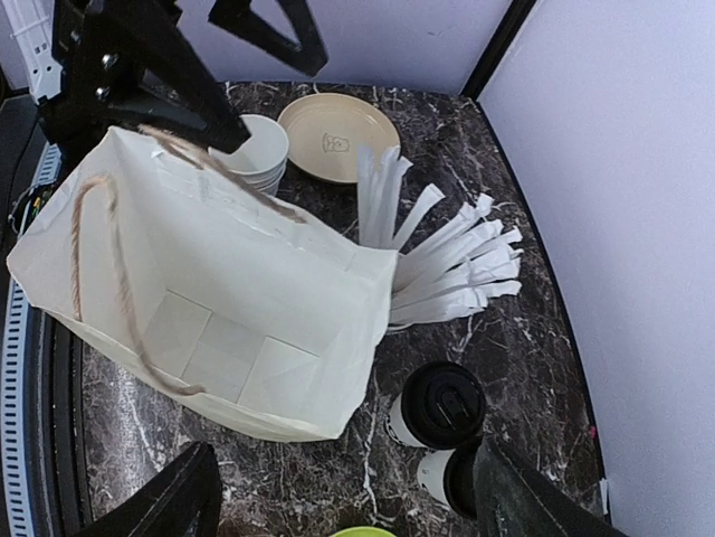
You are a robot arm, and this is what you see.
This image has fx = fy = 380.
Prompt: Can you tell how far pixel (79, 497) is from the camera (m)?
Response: 0.311 m from the camera.

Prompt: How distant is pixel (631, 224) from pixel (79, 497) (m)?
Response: About 0.807 m apart.

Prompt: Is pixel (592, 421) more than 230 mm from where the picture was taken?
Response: Yes.

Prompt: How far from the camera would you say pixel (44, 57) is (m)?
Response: Approximately 0.307 m.

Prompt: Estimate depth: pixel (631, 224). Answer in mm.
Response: The depth is 451 mm.

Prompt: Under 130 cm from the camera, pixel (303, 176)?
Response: Yes.

